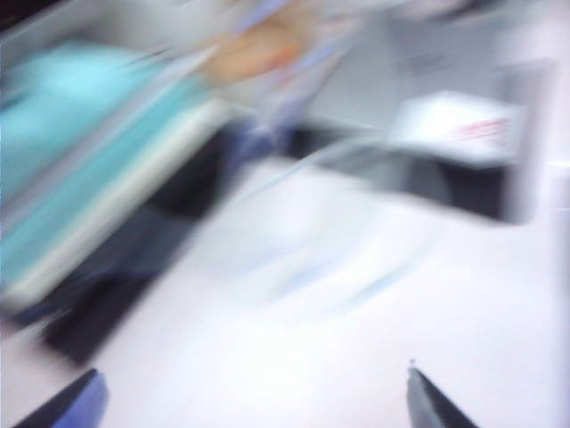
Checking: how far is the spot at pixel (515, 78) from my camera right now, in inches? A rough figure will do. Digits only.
19

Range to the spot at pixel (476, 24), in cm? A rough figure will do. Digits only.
58

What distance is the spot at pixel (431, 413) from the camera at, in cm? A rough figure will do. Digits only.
8

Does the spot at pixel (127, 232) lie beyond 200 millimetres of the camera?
yes

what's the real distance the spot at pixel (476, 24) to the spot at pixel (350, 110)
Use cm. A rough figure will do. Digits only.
27

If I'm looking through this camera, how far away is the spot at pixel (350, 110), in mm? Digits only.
470

